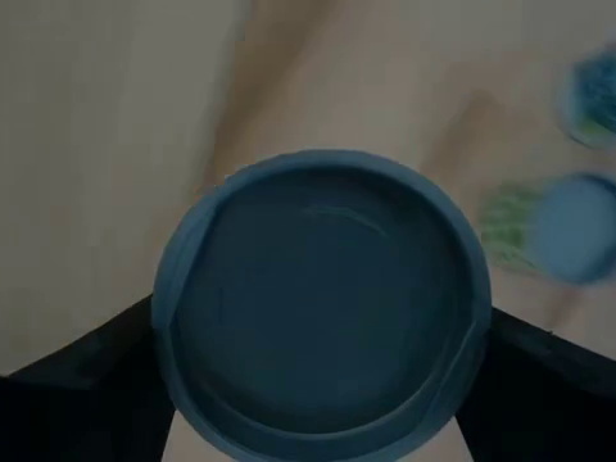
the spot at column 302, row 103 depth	28 cm
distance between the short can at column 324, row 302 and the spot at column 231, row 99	22 cm
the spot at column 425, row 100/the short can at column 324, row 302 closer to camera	The short can at column 324, row 302
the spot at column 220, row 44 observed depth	13 cm
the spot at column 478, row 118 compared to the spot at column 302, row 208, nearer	The spot at column 302, row 208
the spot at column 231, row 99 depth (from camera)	28 cm
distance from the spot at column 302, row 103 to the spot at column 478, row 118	12 cm
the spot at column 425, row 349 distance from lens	10 cm
